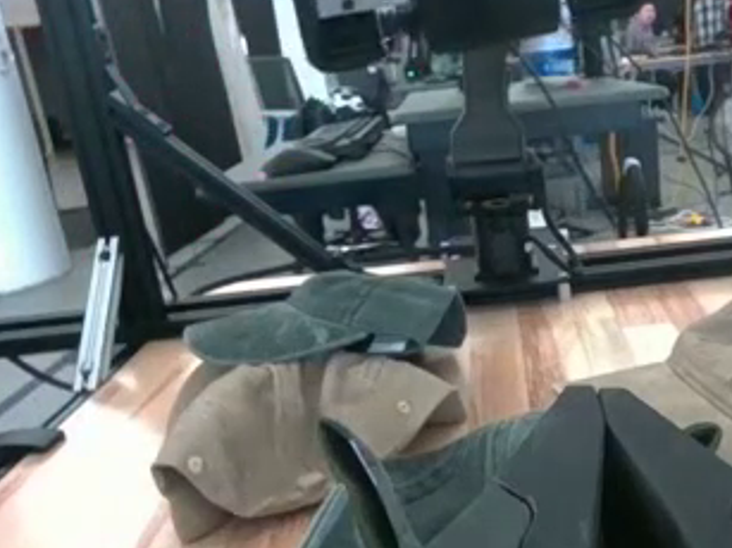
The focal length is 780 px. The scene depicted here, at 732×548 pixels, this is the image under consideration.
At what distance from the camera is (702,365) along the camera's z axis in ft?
1.528

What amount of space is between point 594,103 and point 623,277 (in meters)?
0.638

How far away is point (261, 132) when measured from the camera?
5572mm

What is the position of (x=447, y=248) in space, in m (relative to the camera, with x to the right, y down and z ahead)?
(0.094, -0.028, 0.875)

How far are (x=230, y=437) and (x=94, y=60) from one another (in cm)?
43.3

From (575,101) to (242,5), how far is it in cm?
411.1

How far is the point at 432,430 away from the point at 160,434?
20.9 centimetres

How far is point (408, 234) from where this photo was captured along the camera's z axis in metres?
1.301

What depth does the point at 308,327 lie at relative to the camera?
0.550m

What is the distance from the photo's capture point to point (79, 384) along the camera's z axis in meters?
0.721

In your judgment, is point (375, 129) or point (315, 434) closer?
point (315, 434)

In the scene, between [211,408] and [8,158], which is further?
[8,158]

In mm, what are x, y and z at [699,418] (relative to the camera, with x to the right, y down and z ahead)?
(205, 89, 446)

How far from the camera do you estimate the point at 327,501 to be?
1.381 ft

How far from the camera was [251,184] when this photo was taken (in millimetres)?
1324

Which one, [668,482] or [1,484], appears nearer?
[668,482]

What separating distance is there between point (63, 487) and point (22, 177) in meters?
4.554

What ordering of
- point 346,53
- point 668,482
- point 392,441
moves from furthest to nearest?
point 392,441
point 346,53
point 668,482

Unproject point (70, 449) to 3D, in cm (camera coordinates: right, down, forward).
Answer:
(-20.9, 12.7, 61.0)

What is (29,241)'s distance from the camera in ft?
15.708

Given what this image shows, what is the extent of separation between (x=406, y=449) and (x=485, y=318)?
9.42 inches

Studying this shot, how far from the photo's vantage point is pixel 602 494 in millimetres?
76

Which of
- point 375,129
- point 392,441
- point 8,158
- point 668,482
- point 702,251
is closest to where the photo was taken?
point 668,482
